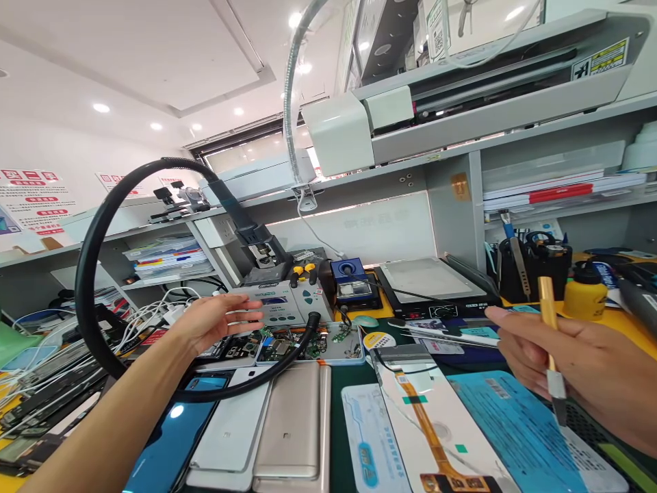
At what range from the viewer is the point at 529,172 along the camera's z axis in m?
0.392

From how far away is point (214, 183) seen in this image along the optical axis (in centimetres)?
34.4

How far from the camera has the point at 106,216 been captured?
23.0 centimetres

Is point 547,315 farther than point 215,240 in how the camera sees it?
No

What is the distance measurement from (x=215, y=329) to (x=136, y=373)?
0.108 meters

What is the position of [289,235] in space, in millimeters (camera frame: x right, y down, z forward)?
(-124, -47, 664)

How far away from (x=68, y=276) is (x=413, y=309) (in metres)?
1.248

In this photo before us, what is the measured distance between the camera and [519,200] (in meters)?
0.403

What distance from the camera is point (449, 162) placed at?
43.0cm

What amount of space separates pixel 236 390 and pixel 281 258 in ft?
0.967

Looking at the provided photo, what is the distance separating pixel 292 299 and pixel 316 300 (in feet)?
0.148

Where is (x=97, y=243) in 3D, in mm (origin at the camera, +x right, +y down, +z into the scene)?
(-278, -5, 225)

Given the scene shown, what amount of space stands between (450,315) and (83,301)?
0.516 meters

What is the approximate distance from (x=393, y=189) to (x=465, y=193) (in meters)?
0.189

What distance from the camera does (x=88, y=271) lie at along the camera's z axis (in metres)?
0.219

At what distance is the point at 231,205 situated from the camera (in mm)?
376

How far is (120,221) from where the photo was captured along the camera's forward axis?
427 mm

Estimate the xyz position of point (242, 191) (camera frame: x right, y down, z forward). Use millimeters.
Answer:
(-172, -146, 415)

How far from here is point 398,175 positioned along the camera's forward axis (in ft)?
1.802
